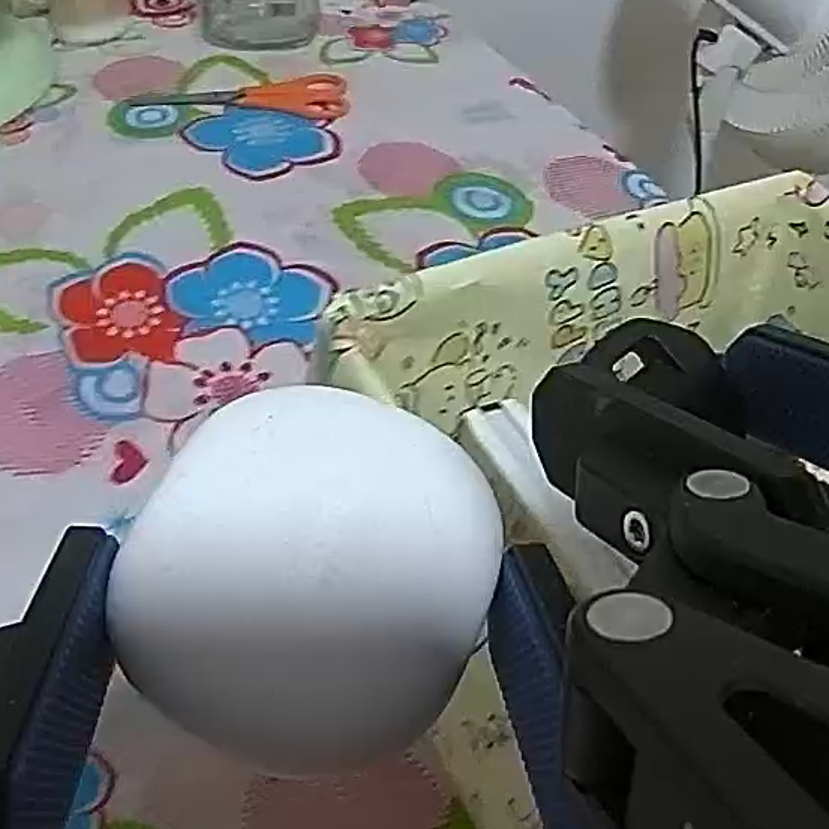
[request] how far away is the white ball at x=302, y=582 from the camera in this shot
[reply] 10.5 centimeters
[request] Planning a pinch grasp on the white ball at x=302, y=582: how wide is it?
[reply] 4.5 centimeters
